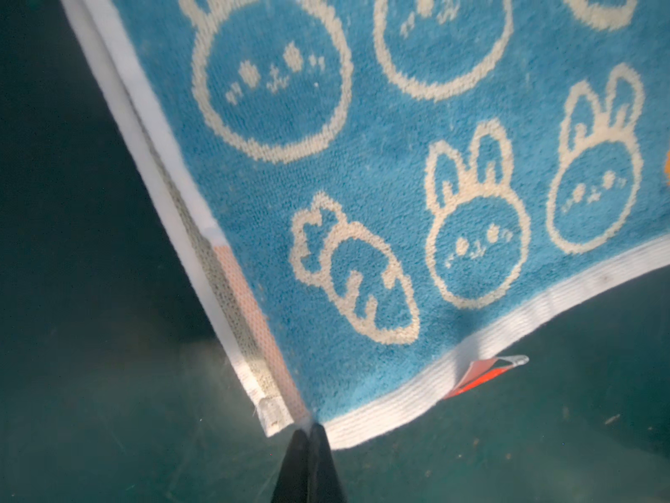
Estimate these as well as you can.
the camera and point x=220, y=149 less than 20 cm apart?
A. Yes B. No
A.

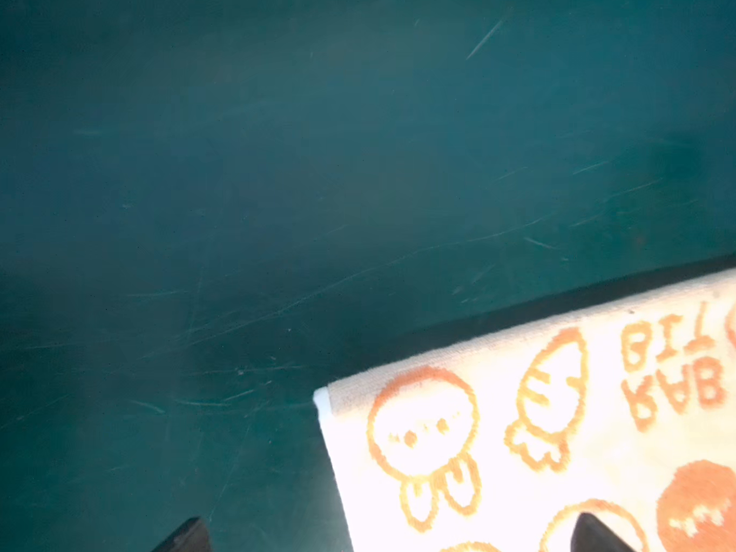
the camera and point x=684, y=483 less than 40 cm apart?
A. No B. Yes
B.

